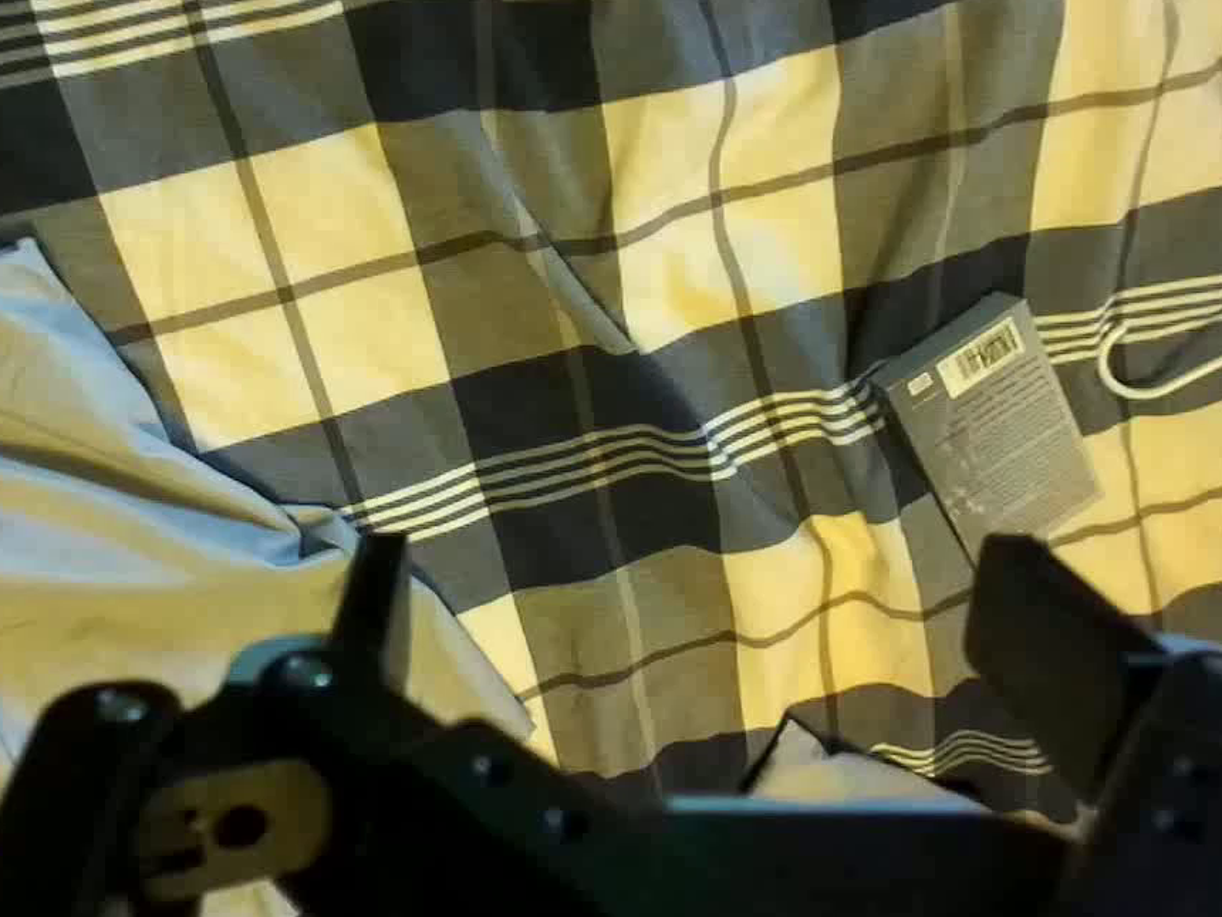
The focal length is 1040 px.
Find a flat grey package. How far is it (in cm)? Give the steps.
Pixel: (991, 430)
Opposite edges: (925, 470), (1062, 389)
Size in the image = √((1062 - 925)² + (470 - 389)²) = 159 px
Actual size ≈ 10.7 cm
Distance from the camera = focal length × actual size / size in the image = 1040 × 10.7 / 159 = 70.0 cm
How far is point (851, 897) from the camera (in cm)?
8.5
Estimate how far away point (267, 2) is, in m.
0.55
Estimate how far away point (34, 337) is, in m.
0.55
